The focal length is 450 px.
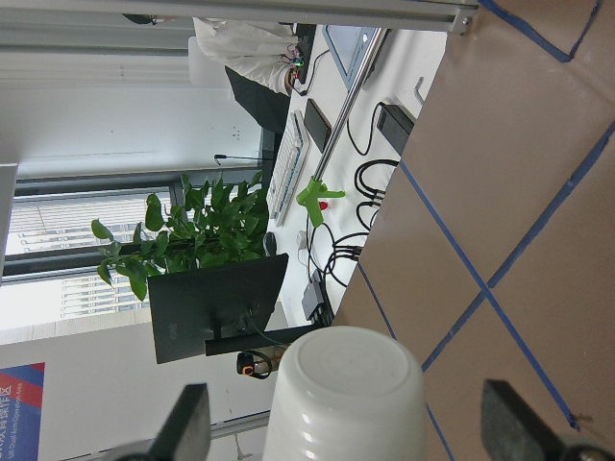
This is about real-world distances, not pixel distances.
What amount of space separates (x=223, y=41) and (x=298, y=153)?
0.540m

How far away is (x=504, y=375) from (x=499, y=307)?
0.079 meters

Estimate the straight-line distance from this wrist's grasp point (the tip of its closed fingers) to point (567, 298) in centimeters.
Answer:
34.9

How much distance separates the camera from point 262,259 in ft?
3.345

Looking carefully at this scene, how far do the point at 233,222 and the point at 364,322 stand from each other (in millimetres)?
2293

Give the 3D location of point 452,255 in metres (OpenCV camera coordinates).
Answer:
(0.184, 0.033, 0.576)

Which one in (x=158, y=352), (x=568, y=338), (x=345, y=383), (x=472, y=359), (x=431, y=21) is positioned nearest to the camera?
(x=345, y=383)

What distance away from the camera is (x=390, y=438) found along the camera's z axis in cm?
15.3

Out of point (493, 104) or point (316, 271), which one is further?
point (316, 271)

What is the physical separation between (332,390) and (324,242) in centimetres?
103.4

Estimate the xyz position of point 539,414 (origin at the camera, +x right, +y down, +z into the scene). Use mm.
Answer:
(242, 194, 468)

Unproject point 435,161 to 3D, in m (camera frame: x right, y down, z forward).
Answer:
(0.166, -0.090, 0.587)

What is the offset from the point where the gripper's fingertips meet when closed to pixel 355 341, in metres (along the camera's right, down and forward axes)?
(0.006, -0.014, 0.015)

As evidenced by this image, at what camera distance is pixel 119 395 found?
2.331 m

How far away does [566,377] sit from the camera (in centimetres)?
43.2

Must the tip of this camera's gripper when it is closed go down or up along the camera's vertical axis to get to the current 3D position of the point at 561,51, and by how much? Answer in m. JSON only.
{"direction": "up", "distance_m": 0.219}

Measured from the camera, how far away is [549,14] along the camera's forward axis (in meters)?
0.406

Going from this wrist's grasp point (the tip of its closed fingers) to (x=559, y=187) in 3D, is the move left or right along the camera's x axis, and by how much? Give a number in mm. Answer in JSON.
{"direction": "right", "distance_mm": 222}

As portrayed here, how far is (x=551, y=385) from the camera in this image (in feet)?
1.478

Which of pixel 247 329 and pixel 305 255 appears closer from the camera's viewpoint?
pixel 247 329

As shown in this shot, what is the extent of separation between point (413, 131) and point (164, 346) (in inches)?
35.71

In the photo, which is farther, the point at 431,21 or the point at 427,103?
the point at 427,103

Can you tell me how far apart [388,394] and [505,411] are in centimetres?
4.2

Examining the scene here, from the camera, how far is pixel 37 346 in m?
2.453

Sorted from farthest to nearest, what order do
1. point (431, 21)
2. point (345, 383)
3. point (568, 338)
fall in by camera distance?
point (431, 21), point (568, 338), point (345, 383)

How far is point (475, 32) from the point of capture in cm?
49.1

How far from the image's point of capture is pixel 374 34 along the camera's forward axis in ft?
2.498
